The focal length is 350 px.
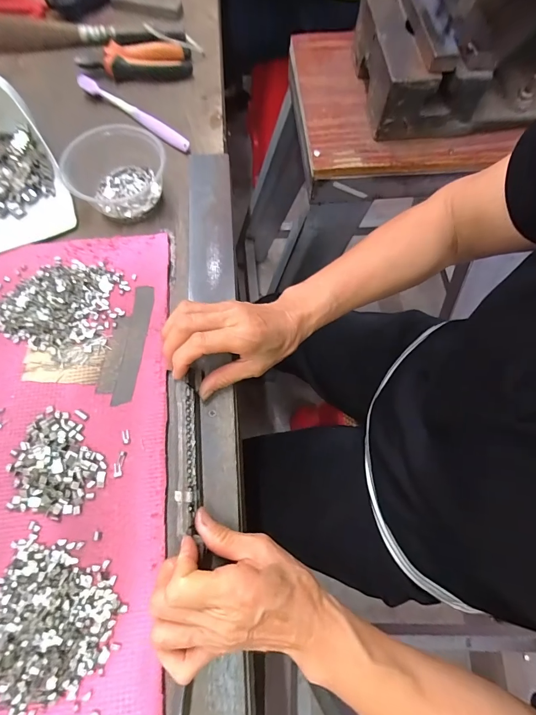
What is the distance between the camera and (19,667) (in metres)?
0.244

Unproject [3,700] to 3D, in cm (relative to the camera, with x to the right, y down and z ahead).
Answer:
(-18.3, 23.7, 24.2)

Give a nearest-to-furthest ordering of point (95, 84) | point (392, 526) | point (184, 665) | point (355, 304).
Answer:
point (184, 665)
point (355, 304)
point (392, 526)
point (95, 84)

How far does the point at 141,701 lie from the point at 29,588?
0.379 ft

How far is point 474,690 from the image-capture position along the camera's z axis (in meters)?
0.246

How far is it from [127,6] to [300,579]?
78.7 centimetres

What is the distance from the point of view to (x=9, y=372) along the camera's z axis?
0.331m

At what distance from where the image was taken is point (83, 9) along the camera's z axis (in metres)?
0.520

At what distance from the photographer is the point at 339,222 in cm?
58.0

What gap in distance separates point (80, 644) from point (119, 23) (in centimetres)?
78.5

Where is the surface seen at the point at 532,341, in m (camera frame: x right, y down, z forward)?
(0.168, -0.010, 0.222)

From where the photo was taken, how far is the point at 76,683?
0.249 m

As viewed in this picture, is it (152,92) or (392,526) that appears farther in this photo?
(152,92)

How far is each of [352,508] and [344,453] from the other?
0.077 metres

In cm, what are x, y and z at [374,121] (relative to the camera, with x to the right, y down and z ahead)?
(14.8, -32.9, 48.8)

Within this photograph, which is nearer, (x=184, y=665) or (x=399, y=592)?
(x=184, y=665)

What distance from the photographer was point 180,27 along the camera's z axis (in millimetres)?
532

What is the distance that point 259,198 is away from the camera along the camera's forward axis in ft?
2.922

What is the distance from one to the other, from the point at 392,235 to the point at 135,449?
324 mm

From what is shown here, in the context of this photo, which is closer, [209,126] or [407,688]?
[407,688]

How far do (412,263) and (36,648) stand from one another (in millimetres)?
442

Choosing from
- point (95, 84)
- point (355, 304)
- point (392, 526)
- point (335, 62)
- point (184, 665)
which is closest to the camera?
point (184, 665)

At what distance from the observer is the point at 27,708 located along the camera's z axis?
24.4cm
